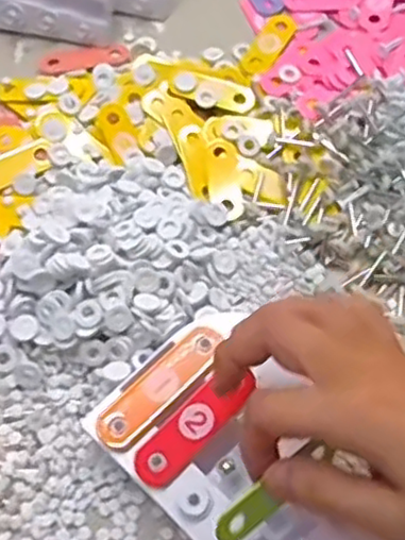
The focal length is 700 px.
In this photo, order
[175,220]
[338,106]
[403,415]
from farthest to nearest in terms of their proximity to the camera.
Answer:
[338,106], [175,220], [403,415]

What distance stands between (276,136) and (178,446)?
0.230m

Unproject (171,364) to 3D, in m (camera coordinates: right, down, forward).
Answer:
(-0.018, 0.053, 0.398)

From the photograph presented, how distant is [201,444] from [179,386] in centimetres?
3.4

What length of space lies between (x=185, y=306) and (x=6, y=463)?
0.449ft

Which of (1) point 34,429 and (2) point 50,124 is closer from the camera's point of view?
(1) point 34,429

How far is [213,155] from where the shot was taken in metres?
0.489

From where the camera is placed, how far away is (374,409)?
0.297m

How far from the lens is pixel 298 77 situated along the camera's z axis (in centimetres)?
52.0

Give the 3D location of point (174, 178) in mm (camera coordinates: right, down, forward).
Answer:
(-19, -64, 480)

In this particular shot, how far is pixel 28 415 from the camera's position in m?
0.415

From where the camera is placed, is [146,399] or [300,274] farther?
[300,274]

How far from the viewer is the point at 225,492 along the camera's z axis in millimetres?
378

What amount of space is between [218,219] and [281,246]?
4.5cm

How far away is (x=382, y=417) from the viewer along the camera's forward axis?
296mm

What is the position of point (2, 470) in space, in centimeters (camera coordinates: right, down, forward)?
(-11.4, 11.3, 40.1)

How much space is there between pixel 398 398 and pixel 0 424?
232 millimetres

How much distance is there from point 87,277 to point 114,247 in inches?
1.00

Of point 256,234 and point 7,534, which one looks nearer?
point 7,534

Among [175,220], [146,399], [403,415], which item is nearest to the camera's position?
[403,415]

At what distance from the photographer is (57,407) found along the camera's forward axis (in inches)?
16.42

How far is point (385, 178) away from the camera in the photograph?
18.90 inches

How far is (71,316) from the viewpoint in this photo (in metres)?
0.411
